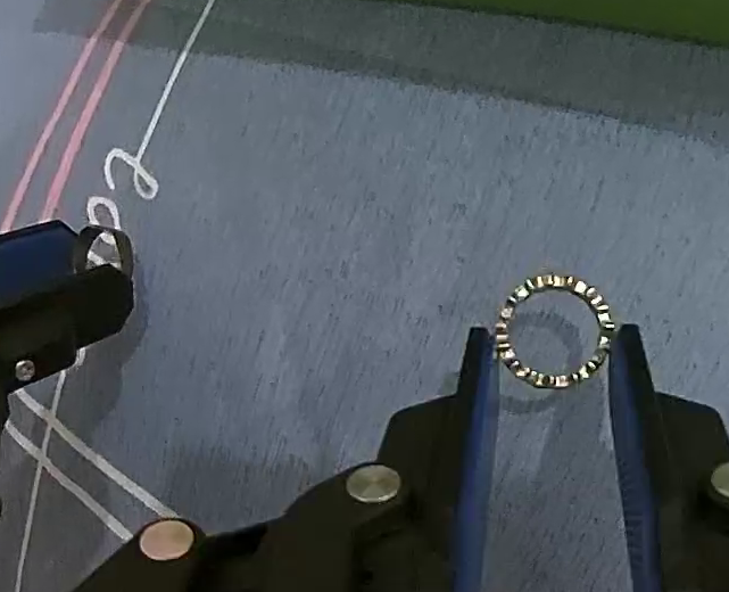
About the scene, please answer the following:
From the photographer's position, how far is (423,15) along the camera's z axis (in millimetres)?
174

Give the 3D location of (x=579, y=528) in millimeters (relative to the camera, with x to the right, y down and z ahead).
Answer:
(43, 51, 140)

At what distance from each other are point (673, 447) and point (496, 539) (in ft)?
0.23

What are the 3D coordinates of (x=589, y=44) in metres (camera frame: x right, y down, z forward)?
(0.053, -0.060, 0.155)

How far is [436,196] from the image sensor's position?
0.17 metres

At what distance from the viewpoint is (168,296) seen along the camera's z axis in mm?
192

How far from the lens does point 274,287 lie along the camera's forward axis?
0.586ft

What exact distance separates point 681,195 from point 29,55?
0.776 ft

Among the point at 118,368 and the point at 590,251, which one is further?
the point at 118,368

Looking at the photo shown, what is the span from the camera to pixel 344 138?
6.98 inches

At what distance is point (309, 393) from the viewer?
0.17 m

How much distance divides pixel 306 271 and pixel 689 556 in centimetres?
12.1

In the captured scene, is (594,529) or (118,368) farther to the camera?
(118,368)

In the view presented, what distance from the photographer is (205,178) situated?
0.635 ft

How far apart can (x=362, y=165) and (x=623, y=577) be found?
0.376 feet

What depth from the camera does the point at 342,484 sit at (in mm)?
89

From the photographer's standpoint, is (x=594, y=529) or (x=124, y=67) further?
(x=124, y=67)
